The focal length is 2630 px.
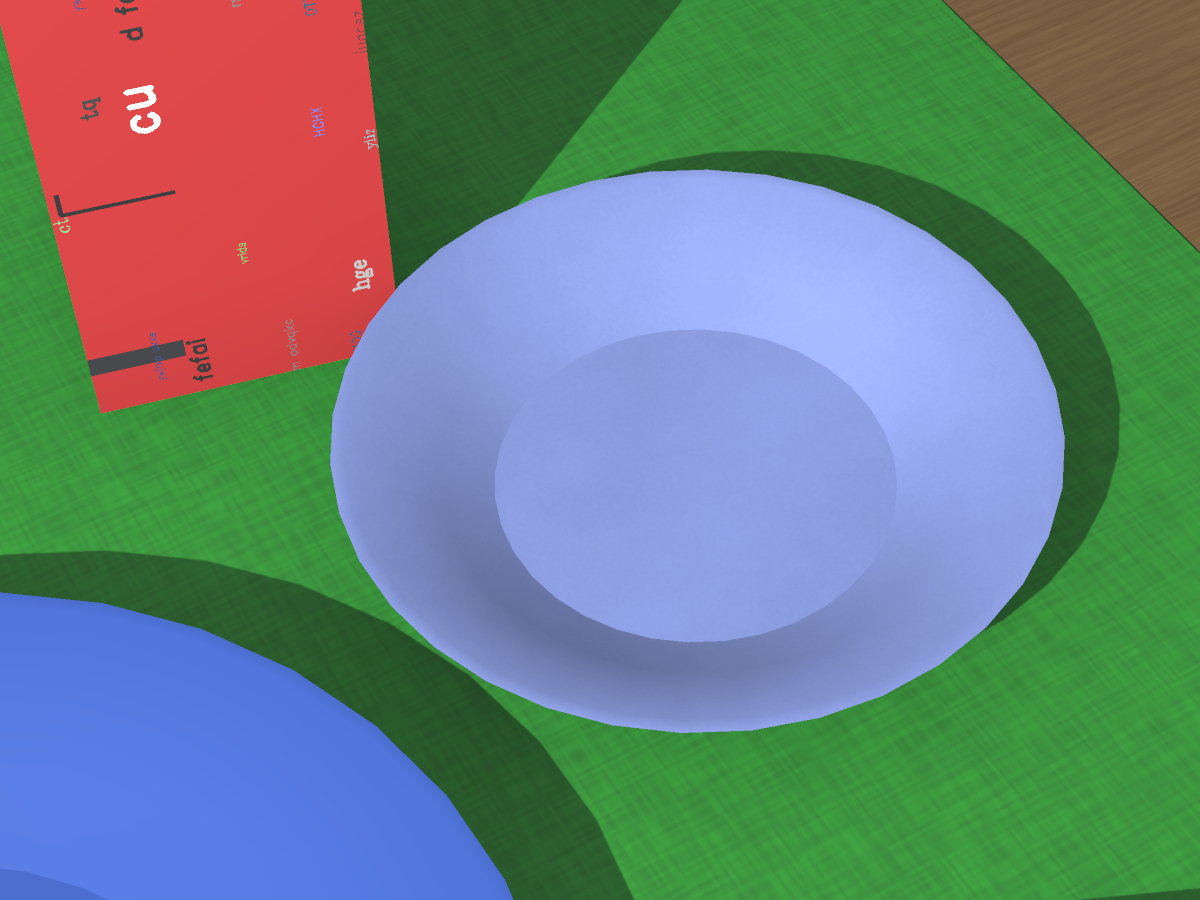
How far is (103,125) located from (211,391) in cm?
8.9

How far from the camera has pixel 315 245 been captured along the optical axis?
1.933ft

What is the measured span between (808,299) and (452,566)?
113mm

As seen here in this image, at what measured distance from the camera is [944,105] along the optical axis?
67.2 cm

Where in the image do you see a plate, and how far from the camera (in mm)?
(697,451), 595 mm

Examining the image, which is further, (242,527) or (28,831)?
(242,527)

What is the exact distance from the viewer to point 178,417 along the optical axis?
610 mm

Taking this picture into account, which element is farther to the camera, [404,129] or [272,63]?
[404,129]

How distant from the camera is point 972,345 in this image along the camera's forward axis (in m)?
0.596

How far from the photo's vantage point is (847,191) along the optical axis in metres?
0.653

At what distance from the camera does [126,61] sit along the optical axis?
21.06 inches

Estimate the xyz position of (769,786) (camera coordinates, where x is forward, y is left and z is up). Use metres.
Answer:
(0.543, -0.035, -0.070)

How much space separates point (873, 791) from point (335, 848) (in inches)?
4.39

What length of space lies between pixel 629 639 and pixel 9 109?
9.29 inches

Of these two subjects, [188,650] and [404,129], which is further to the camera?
[404,129]

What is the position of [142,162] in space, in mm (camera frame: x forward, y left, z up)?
(557, 97, 61)

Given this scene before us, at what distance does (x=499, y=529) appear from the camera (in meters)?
0.582

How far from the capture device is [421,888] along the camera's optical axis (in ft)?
1.666
